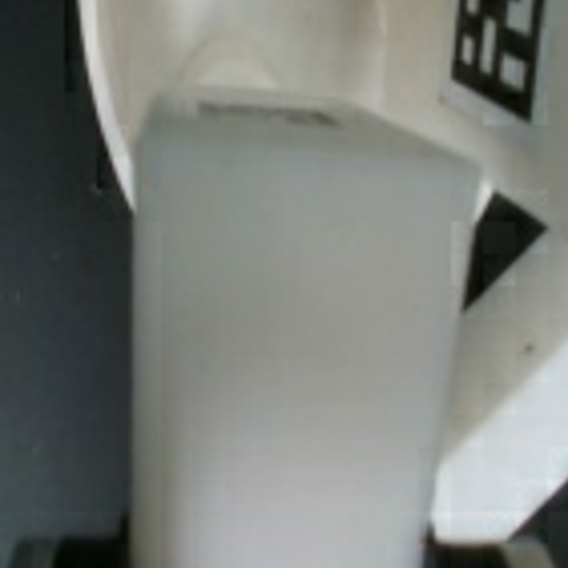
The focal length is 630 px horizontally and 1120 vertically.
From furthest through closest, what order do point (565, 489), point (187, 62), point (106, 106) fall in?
point (565, 489)
point (187, 62)
point (106, 106)

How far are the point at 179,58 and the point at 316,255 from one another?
94 mm

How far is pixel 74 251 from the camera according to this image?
0.170m

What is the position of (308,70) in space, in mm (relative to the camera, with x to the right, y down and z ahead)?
(6, -31, 162)

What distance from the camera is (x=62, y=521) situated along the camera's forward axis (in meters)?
0.186

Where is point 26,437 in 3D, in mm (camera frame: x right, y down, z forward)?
(-74, 25, 178)

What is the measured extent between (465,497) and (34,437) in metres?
0.118

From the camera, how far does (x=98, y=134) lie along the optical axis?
6.49 inches

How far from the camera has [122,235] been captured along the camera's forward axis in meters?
0.171

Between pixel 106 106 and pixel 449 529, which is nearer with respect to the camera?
pixel 106 106

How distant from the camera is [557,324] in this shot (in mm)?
169

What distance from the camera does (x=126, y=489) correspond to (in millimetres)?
187

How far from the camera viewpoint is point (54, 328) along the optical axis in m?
0.173

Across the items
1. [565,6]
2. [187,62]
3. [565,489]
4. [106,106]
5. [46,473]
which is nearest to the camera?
[565,6]

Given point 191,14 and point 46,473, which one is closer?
point 191,14

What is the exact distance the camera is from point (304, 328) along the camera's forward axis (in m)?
0.075

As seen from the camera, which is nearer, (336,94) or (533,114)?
(533,114)

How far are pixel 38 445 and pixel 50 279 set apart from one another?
2.9 cm

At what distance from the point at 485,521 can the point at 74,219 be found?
0.382 feet

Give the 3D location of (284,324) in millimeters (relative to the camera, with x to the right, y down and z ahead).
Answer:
(0, 3, 75)

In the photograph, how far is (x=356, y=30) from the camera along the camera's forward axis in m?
0.162

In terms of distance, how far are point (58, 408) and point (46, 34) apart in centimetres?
6.0

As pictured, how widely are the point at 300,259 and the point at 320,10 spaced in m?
0.095
